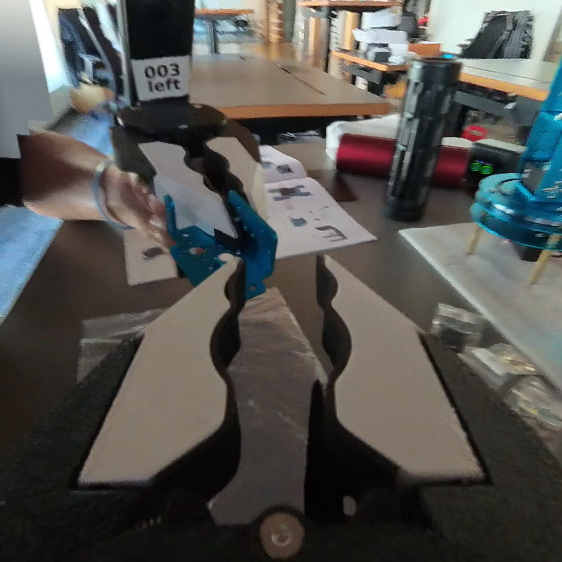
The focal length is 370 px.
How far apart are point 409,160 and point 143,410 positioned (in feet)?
1.510

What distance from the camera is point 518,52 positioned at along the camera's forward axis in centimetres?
285.9

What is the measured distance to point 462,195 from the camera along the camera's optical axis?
571 mm

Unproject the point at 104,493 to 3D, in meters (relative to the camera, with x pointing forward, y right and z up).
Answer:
(0.060, -0.029, -0.035)

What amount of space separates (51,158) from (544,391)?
486mm

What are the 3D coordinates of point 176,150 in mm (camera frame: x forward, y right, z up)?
(231, -64, 79)

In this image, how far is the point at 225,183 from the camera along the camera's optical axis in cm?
22.0

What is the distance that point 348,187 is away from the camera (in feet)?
1.943

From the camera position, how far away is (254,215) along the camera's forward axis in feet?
0.591

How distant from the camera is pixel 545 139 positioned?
36.5cm

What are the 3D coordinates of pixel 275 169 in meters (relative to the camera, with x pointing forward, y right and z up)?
(0.616, -0.008, 0.180)

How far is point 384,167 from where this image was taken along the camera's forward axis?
1.985 feet

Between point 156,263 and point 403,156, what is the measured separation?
0.319 m

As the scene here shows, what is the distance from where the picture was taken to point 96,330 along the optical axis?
31.9 centimetres

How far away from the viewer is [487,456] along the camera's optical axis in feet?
0.209
